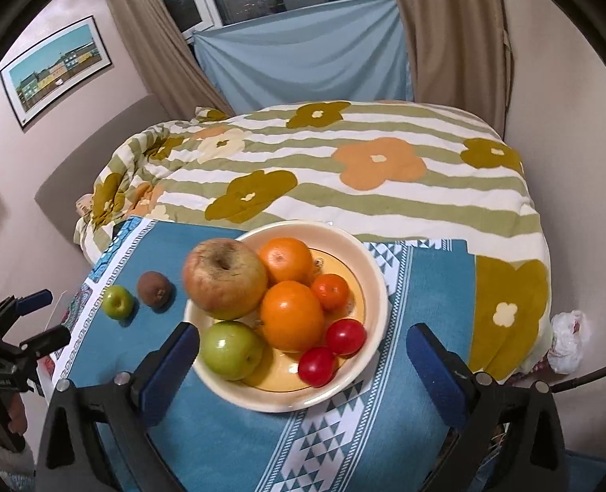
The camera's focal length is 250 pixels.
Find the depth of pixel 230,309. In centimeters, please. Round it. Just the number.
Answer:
18
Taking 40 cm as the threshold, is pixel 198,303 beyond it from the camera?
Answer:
No
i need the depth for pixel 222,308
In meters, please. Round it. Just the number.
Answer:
0.18
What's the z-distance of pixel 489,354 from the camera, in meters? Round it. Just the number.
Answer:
0.31
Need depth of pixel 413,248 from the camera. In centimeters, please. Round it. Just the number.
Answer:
25
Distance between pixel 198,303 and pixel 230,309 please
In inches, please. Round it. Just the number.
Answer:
1
